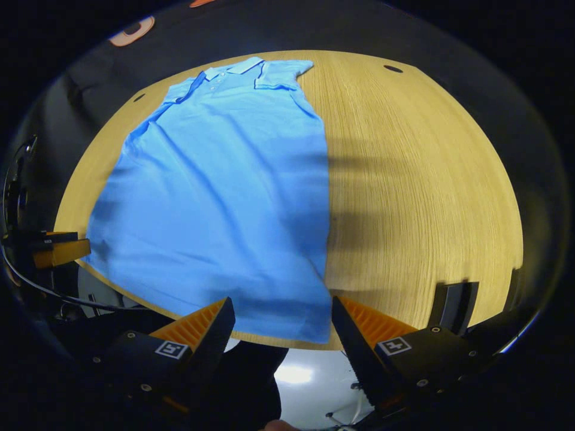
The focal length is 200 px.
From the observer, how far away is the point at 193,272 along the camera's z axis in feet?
0.53

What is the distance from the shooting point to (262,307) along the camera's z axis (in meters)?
0.15

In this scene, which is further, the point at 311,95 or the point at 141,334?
the point at 311,95

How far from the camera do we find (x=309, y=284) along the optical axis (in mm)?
148

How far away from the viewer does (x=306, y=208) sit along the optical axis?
0.569ft

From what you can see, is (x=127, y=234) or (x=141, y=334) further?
(x=127, y=234)

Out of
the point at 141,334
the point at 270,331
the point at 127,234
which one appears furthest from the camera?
the point at 127,234

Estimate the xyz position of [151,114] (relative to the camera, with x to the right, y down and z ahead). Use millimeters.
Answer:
(-263, -230, 254)

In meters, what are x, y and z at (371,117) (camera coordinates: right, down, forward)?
(0.114, -0.148, 0.207)

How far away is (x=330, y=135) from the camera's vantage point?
20.3 centimetres

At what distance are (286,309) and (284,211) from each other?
0.10 meters

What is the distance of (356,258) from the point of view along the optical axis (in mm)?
156

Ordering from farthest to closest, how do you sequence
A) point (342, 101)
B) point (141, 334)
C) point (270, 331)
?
point (342, 101), point (270, 331), point (141, 334)

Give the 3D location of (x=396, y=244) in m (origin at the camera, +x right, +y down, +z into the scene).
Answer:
(0.100, 0.029, 0.154)

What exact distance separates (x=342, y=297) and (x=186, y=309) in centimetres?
15.0

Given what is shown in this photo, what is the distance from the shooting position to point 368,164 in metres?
0.18

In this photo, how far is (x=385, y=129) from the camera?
198 millimetres

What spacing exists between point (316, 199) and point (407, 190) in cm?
9.7

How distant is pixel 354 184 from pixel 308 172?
48 millimetres

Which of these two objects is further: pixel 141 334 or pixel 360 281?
pixel 360 281

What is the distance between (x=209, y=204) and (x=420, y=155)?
0.812ft

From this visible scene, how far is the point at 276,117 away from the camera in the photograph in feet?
0.74

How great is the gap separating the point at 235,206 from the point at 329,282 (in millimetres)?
118
